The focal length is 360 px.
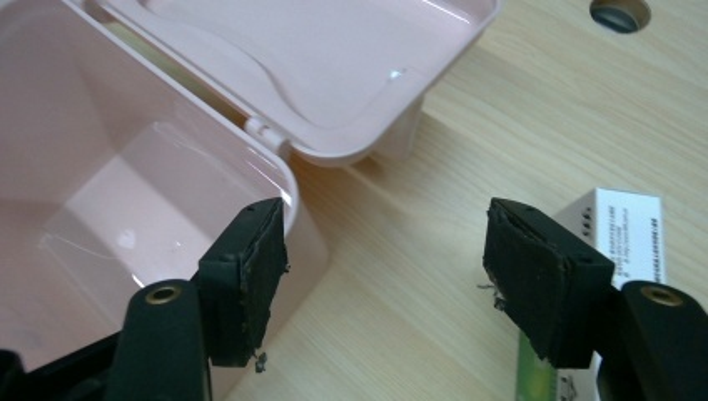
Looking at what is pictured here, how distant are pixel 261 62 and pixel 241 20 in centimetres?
3.9

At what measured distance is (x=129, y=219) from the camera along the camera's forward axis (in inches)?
11.33

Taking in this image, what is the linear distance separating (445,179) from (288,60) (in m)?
0.14

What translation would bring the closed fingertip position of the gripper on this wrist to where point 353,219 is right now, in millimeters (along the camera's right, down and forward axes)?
(-9, 8, 163)

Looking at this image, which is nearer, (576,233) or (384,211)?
(576,233)

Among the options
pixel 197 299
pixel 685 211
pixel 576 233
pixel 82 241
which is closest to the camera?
pixel 197 299

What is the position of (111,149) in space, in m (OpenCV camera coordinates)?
(-0.200, -0.042, 0.298)

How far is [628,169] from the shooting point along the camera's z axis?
271 mm

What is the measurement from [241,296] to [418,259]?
0.672 ft

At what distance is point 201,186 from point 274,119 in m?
0.14

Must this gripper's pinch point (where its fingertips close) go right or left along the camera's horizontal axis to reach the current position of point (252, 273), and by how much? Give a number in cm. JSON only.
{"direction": "left", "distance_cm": 2.9}

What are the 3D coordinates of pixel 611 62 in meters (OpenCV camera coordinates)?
(0.217, -0.115, 0.302)

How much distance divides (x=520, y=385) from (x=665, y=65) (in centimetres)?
28.3

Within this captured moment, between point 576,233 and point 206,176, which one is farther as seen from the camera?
point 206,176

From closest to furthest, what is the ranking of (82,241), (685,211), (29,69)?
(29,69) → (685,211) → (82,241)

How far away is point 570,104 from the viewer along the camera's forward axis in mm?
292

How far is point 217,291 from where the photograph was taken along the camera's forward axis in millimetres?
69

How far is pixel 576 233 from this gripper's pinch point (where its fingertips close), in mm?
127

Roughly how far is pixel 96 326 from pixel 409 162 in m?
0.26

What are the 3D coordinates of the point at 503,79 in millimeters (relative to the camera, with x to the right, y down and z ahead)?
(127, -102, 305)

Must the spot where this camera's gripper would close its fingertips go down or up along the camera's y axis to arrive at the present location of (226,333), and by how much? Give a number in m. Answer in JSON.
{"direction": "down", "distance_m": 0.020}

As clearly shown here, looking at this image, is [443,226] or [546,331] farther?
[443,226]

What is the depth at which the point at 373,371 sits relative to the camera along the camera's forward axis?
0.24 metres

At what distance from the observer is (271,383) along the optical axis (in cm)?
24.2

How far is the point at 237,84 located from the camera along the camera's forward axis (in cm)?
19.3

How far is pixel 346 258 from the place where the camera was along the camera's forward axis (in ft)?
0.87

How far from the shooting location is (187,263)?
27.3cm
